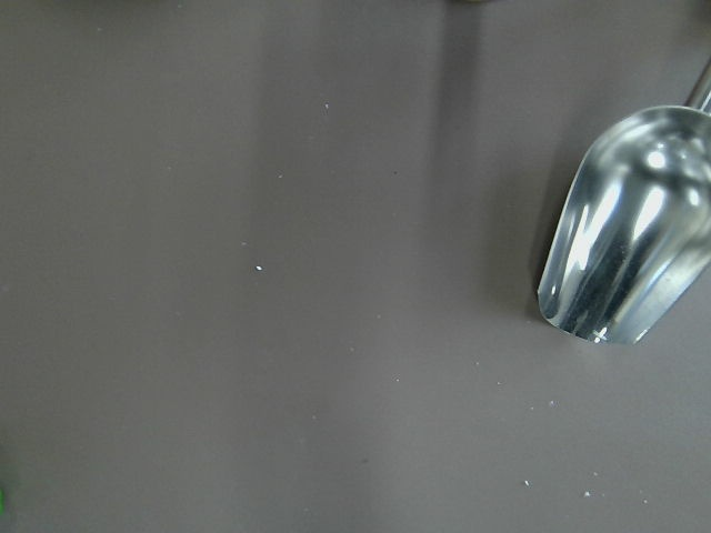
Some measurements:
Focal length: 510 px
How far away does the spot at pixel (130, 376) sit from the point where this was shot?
35 centimeters
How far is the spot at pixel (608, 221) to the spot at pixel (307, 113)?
20 centimeters
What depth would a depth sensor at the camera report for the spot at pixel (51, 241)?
36 centimeters
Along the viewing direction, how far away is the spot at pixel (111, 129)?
35 centimeters
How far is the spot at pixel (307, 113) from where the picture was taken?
35 centimeters
